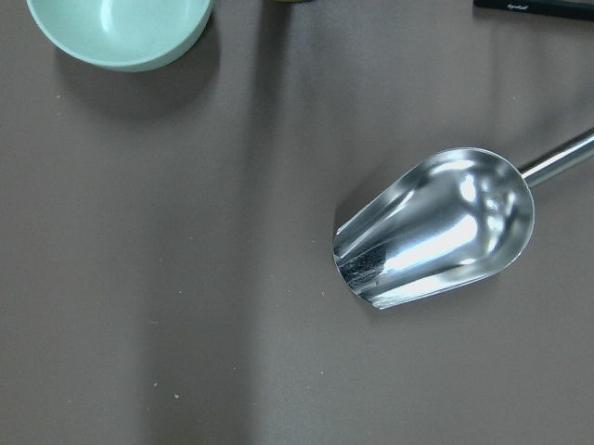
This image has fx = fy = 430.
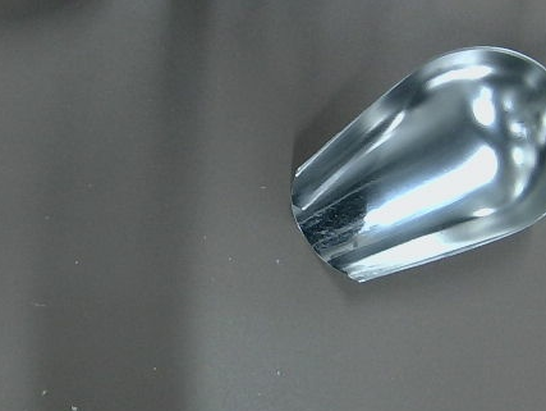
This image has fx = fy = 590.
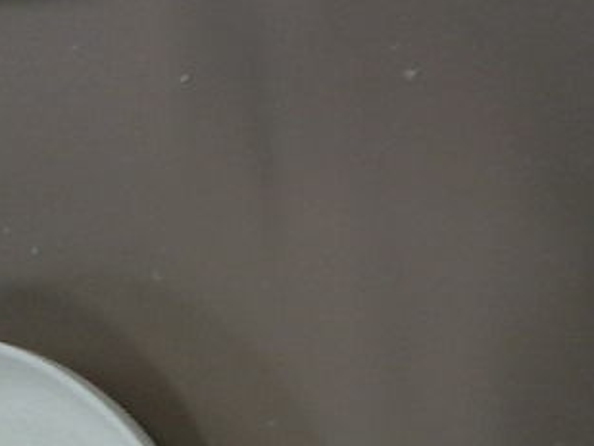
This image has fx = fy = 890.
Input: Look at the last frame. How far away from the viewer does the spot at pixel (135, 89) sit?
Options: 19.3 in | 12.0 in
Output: 12.0 in
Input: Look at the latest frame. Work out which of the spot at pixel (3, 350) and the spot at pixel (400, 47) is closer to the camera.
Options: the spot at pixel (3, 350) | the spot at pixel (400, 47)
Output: the spot at pixel (400, 47)
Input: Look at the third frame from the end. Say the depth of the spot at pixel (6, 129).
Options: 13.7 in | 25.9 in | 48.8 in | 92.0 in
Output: 13.7 in
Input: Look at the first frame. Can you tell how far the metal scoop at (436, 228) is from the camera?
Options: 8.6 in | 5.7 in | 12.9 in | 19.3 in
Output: 12.9 in
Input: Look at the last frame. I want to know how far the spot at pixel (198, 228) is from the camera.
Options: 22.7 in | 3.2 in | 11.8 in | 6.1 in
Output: 11.8 in
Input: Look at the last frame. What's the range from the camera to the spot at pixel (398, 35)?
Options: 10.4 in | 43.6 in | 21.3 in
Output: 10.4 in
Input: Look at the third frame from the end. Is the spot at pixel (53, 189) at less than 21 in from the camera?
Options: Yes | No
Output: Yes
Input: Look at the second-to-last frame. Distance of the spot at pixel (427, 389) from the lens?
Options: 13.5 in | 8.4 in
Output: 13.5 in
